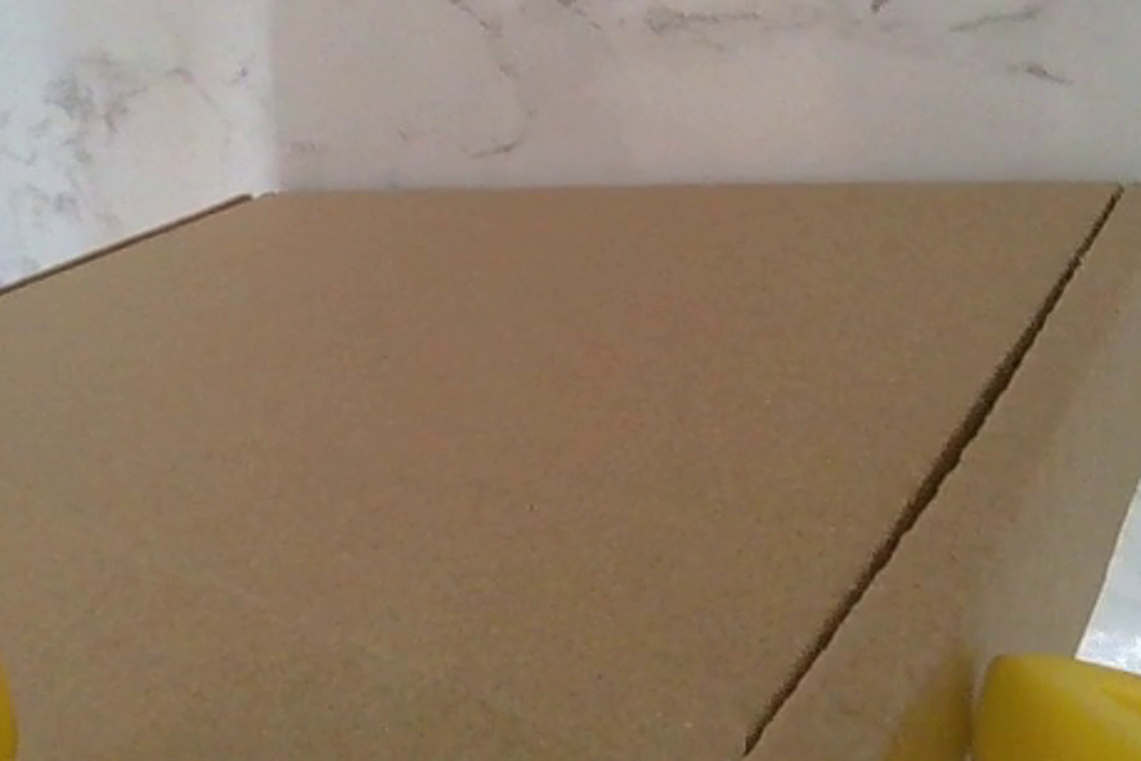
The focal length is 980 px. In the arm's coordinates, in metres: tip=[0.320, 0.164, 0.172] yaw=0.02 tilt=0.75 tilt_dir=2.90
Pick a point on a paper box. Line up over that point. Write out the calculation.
Paper box: pixel (441, 513)
Going straight down, the gripper lands at: (575, 642)
Offset right in the image ≈ -0.033 m
Offset up in the image ≈ 0.000 m
Image right, in the arm's axes = (cos(yaw), sin(yaw)) = (cos(0.02), sin(0.02)) = (1.000, 0.020)
Image up, in the arm's axes = (-sin(yaw), cos(yaw)) = (-0.020, 1.000)
Move = offset right · image right + offset up · image up = -0.033 · (1.000, 0.020) + 0.000 · (-0.020, 1.000) = (-0.033, -0.001) m
Target = tip + move = (0.320, 0.164) + (-0.033, -0.001) = (0.287, 0.163) m
Distance to move = √((-0.033)² + (-0.001)²) = 0.033 m
Already lined up (within 0.02 m)? 0.033 ≥ 0.02, so no
